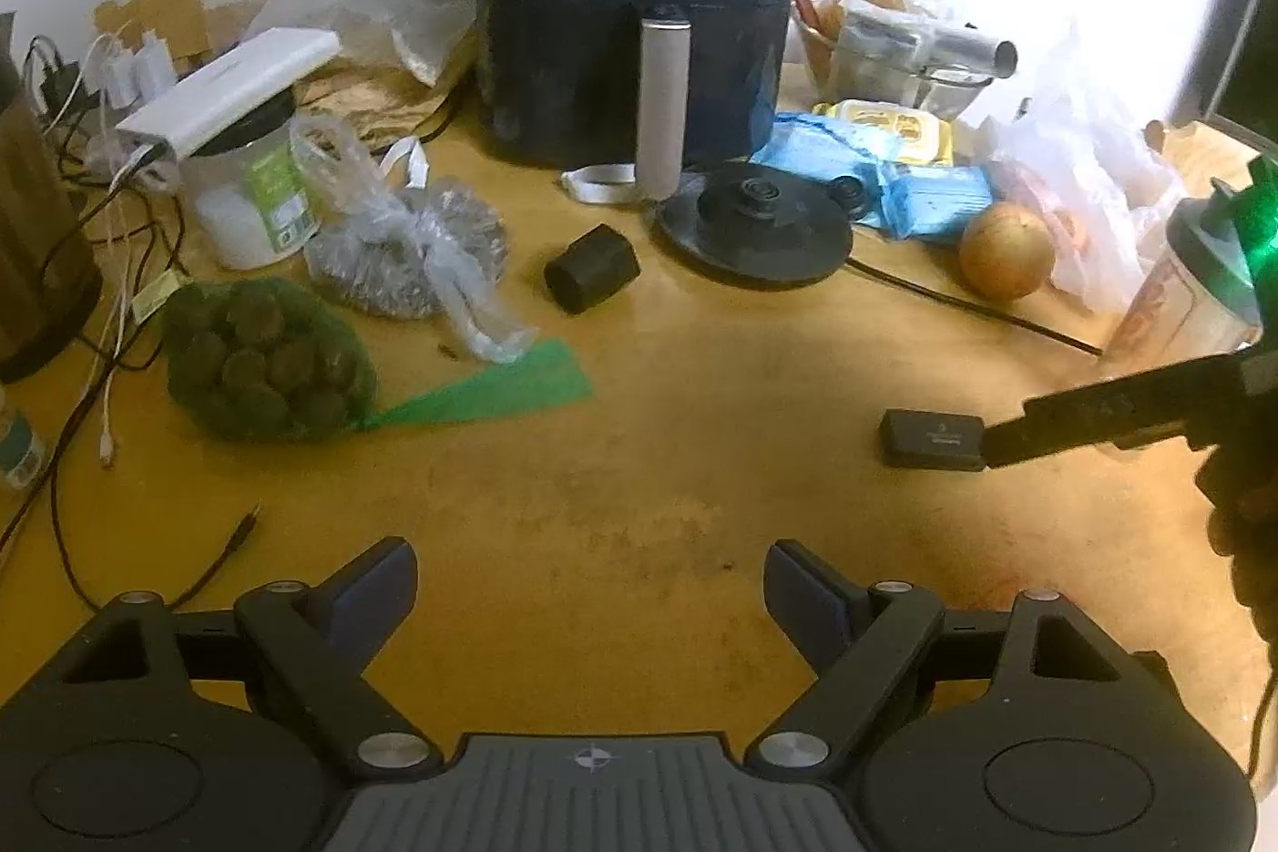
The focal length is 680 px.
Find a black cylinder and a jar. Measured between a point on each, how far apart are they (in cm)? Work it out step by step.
Black cylinder: at (593, 269), depth ≈ 38.3 cm
Jar: at (256, 198), depth ≈ 38.7 cm
Gap in the image plane ≈ 22.4 cm
Depth gap = 38.7 - 38.3 = 0.4 cm
Straight-line distance = √(gap in the image plane² + depth gap²) = √(22.4² + 0.4²) = 22.4 cm
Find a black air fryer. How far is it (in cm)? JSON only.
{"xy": [640, 2], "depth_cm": 38.7}
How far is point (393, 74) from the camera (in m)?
0.55
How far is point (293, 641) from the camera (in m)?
0.08
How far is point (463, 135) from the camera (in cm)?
53.8
